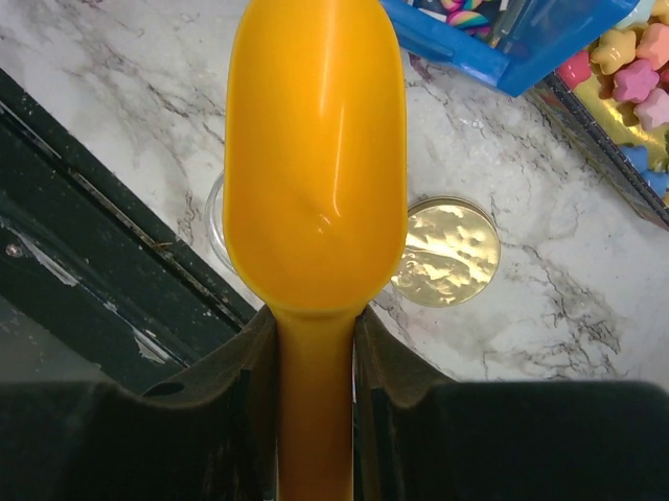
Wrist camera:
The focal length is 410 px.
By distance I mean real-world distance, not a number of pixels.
the spot at (399, 147) distance from the spot at (111, 91) = 229 millimeters
closer: the spot at (498, 51) or the spot at (111, 91) = The spot at (498, 51)
nearer the camera, the spot at (455, 140) or the spot at (420, 31) = The spot at (420, 31)
depth of the spot at (399, 147) = 129 millimeters
the spot at (597, 279) z-depth = 311 millimeters
measured depth of the spot at (653, 180) = 262 millimeters
